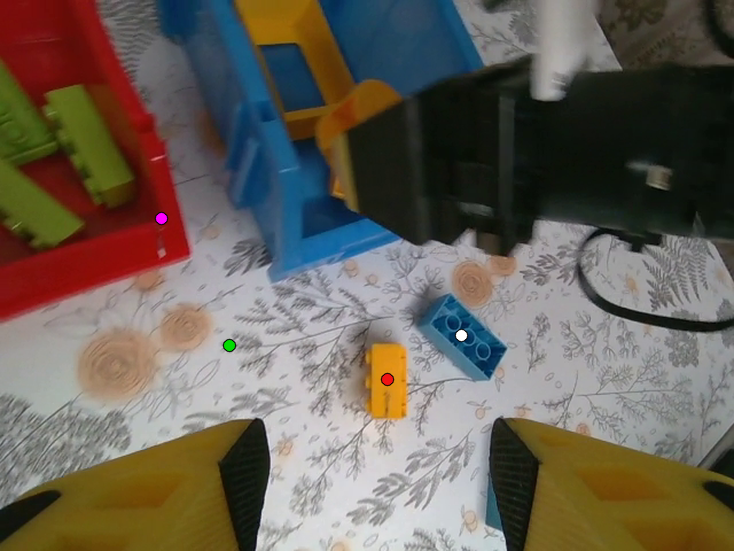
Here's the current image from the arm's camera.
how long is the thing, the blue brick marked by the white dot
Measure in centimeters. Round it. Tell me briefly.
around 7 cm
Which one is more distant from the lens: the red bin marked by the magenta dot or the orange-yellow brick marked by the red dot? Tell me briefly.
The orange-yellow brick is deeper.
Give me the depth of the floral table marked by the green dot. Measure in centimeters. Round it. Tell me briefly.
The depth is 28 cm.
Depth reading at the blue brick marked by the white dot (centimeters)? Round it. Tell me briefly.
The depth is 33 cm.
